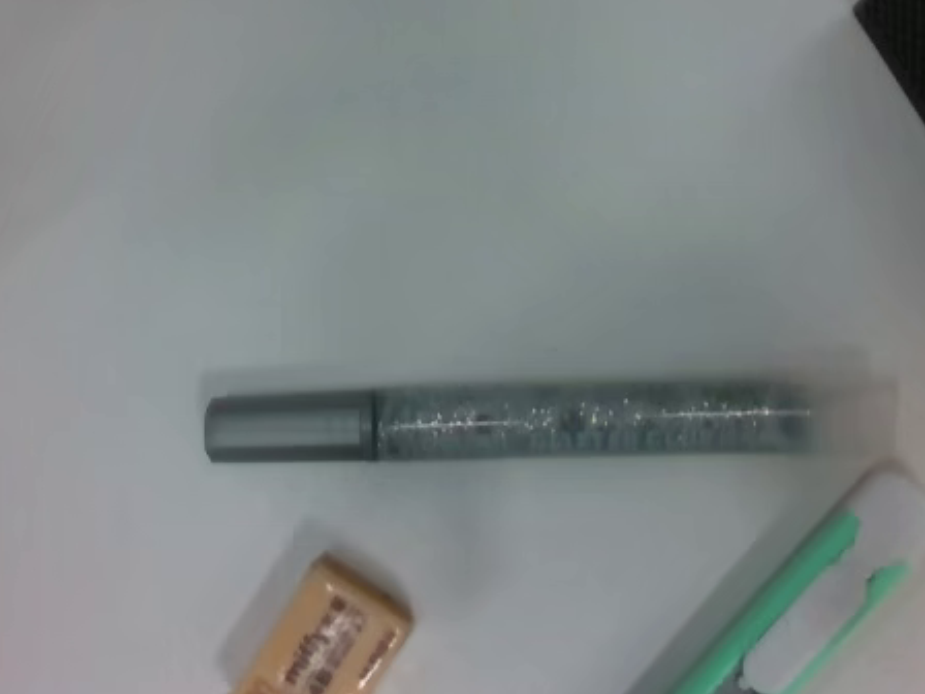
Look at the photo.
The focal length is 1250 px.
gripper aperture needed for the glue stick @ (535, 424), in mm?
14 mm
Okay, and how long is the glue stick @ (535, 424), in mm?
132 mm
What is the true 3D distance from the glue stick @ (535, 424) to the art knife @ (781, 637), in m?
0.059 m
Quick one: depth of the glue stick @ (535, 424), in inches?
9.3 in
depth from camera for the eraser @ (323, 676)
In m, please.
0.232 m
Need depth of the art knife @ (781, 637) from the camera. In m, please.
0.230 m
